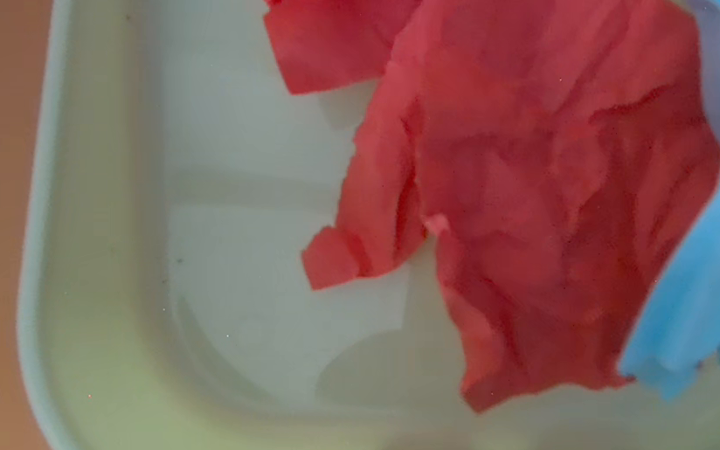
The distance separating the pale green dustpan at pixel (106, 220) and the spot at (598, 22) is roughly 88 mm.
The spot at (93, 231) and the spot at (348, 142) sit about 45 mm from each other.
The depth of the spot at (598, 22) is 89 mm.
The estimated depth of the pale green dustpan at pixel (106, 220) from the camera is 108 mm.
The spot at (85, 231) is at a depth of 103 mm.
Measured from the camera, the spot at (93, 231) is 105 mm away.
